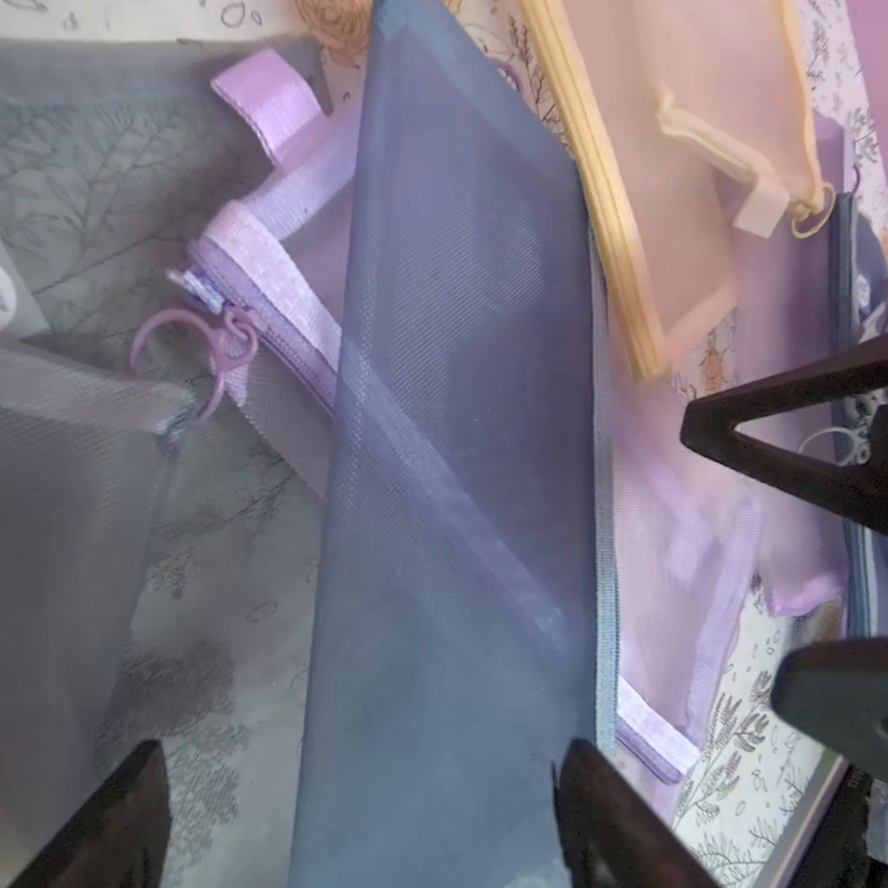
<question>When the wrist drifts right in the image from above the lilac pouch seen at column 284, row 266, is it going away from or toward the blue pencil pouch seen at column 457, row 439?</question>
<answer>toward</answer>
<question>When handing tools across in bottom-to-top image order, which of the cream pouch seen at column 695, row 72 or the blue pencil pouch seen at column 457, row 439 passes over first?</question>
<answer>the blue pencil pouch</answer>
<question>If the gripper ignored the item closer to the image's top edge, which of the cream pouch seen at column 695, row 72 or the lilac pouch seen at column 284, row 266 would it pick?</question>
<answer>the lilac pouch</answer>
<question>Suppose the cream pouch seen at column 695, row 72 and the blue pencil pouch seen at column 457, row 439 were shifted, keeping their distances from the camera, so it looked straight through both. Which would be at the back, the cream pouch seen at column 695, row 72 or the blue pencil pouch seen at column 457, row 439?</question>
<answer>the cream pouch</answer>
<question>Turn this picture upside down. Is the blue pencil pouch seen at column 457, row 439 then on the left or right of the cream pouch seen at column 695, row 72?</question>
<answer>right</answer>
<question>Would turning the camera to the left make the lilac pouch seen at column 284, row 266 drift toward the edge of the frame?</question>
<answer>no</answer>
